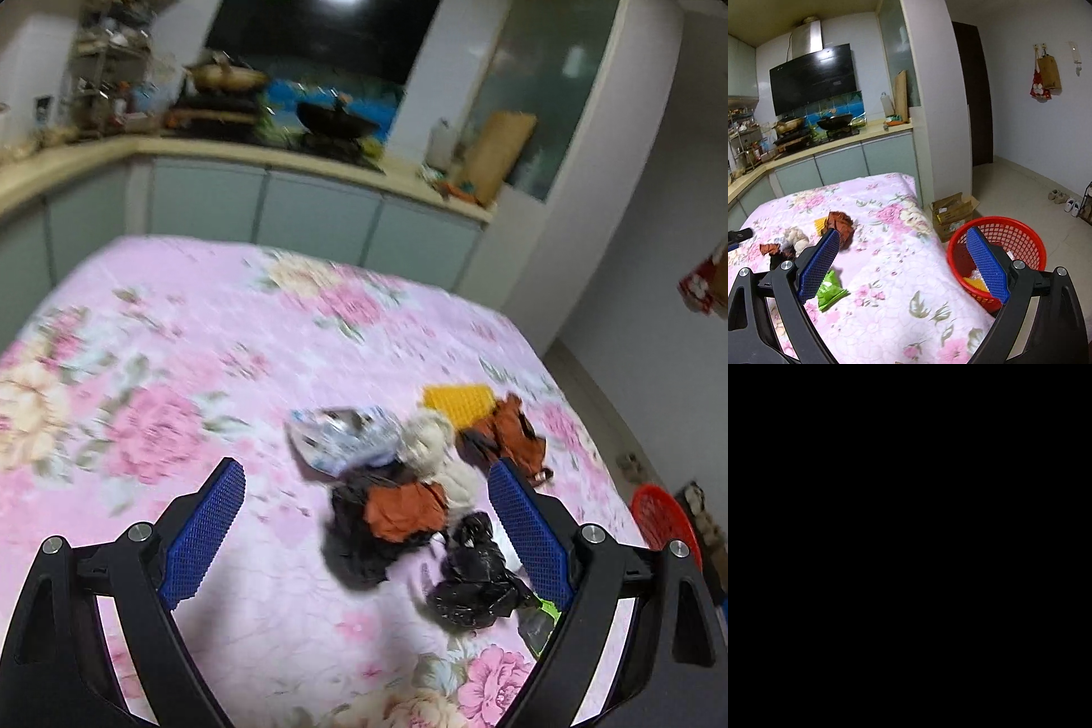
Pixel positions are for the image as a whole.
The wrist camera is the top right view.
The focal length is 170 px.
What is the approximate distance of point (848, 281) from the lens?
0.811ft

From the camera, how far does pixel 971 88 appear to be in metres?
1.86

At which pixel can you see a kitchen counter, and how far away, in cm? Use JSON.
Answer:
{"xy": [838, 143], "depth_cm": 111.8}

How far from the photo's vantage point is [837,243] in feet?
0.33

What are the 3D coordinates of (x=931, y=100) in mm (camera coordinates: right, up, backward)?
(133, 481, -933)

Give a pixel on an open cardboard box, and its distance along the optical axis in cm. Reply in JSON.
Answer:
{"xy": [952, 212], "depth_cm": 111.1}

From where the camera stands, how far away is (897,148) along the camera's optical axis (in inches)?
49.59

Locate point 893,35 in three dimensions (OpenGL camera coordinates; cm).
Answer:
(-11.3, 116.8, -100.1)

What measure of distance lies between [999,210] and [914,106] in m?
1.11

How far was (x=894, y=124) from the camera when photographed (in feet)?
4.08

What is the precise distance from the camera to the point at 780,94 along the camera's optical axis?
1.12 m

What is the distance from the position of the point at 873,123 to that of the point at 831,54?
2.745 feet

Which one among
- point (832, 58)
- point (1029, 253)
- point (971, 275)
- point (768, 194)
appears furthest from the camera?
point (832, 58)

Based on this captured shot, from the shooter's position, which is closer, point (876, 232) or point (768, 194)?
point (876, 232)

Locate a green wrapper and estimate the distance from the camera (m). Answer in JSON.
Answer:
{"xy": [830, 291], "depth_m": 0.207}

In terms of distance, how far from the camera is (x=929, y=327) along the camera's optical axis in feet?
0.54

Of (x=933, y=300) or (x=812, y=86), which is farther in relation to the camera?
(x=812, y=86)

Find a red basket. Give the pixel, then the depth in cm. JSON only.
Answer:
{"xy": [1022, 241], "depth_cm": 31.6}

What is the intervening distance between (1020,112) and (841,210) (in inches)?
83.21

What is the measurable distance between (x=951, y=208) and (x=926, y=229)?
831mm

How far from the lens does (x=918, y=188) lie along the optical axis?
144.8 cm
